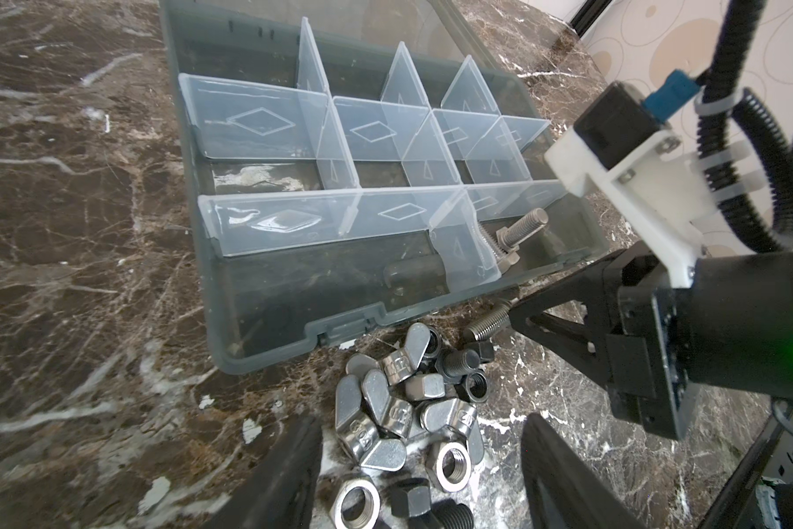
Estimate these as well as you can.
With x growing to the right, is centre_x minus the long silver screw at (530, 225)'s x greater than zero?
no
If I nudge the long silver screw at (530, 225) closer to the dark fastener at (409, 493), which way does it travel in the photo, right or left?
left
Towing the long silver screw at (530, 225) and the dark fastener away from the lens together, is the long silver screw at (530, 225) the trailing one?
no
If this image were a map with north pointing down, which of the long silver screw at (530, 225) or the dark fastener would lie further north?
the dark fastener
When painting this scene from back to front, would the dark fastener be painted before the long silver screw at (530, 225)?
no
